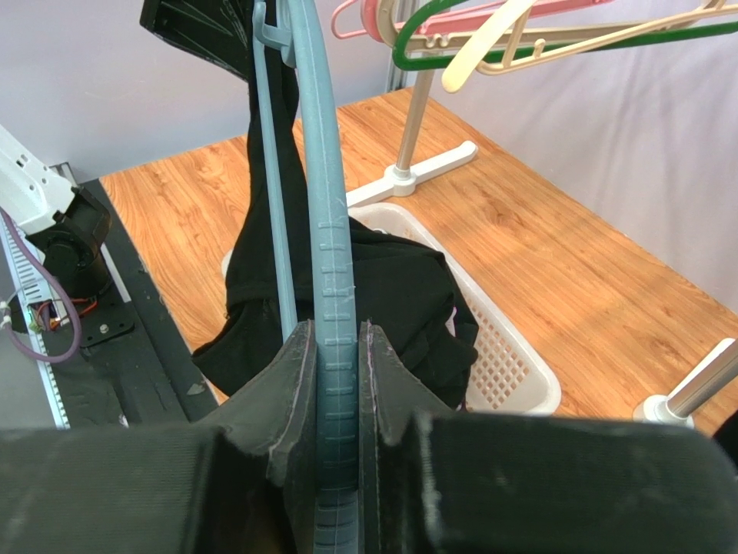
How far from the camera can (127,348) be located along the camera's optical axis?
0.609 metres

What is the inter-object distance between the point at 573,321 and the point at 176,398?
54.6 centimetres

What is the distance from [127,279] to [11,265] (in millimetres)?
166

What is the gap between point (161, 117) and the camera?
0.882 metres

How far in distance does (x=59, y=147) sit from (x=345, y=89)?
1.940 ft

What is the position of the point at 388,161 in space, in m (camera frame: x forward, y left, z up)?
(0.937, -0.036, 0.216)

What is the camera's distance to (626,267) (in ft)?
2.659

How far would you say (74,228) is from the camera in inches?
21.40

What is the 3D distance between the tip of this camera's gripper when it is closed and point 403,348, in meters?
0.233

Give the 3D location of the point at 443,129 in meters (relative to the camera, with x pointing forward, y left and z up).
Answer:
(1.030, -0.151, 0.303)

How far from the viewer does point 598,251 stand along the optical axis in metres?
0.829

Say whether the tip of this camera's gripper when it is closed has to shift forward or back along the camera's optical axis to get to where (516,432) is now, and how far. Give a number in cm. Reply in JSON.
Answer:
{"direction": "back", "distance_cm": 11.5}

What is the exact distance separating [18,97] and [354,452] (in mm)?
878

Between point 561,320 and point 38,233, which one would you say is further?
point 561,320

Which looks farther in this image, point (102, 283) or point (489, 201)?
point (489, 201)

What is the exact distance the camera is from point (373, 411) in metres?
0.082

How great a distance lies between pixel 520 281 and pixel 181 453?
30.25 inches

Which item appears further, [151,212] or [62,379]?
[151,212]

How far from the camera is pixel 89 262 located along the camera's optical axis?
1.884ft

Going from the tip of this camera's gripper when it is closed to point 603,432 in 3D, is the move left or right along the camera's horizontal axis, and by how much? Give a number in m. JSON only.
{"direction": "right", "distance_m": 0.026}

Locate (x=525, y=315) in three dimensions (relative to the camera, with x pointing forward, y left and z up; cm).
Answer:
(72.1, -22.2, -5.5)

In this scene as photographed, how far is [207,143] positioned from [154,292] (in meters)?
0.413

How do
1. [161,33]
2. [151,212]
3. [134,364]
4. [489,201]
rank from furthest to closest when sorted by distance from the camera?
[489,201] → [151,212] → [134,364] → [161,33]

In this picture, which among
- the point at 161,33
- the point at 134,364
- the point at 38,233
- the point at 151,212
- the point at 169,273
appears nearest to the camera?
the point at 161,33

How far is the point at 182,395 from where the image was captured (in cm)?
58.7

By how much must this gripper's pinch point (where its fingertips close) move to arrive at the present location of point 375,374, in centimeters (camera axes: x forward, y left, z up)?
(-5.0, -1.2, -0.3)

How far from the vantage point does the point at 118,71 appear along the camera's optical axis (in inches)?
31.06
